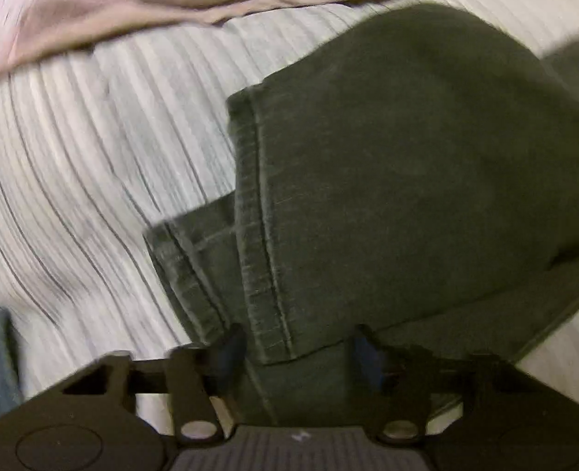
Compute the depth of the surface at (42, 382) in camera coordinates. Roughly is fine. 15 cm
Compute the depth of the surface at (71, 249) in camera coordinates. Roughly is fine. 17 cm
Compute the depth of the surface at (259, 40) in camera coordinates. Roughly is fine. 22 cm
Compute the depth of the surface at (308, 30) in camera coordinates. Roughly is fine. 24 cm
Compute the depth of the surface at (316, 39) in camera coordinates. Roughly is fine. 23 cm
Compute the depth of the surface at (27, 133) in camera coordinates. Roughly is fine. 17 cm
